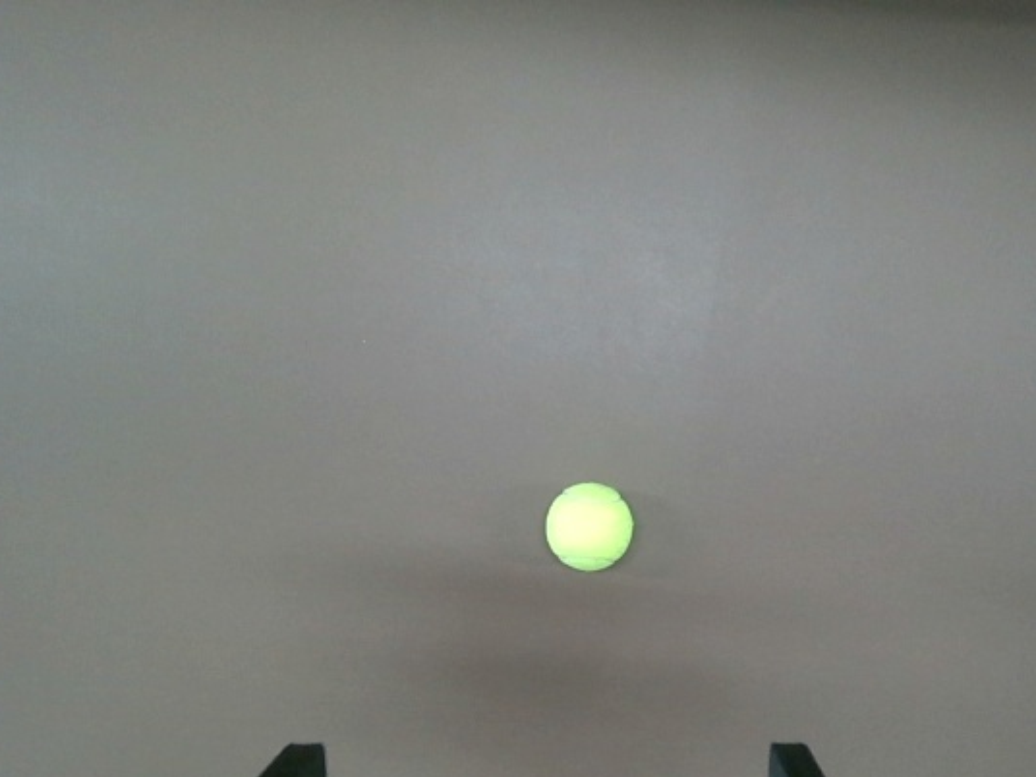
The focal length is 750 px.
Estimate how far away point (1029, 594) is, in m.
0.60
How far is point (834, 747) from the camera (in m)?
0.61
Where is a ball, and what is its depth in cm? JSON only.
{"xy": [588, 528], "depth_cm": 54.8}
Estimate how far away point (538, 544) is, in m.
0.60
